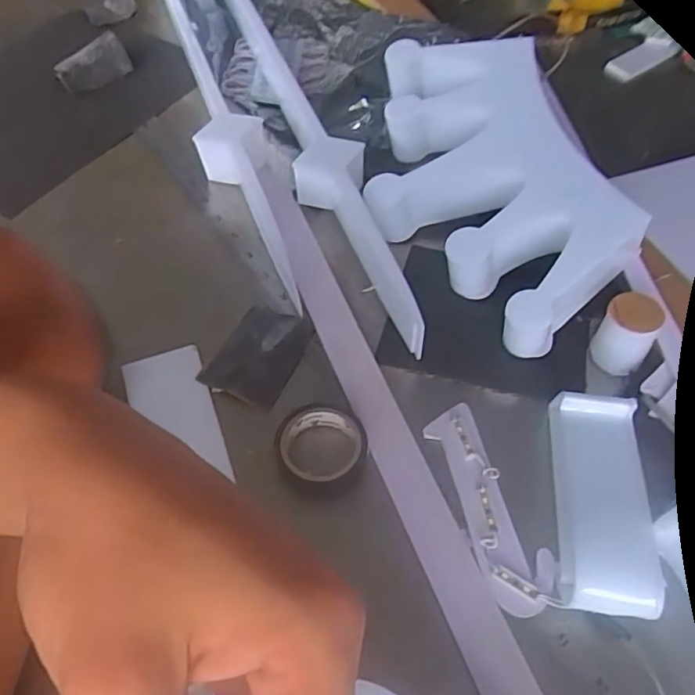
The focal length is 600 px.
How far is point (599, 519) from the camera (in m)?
0.310
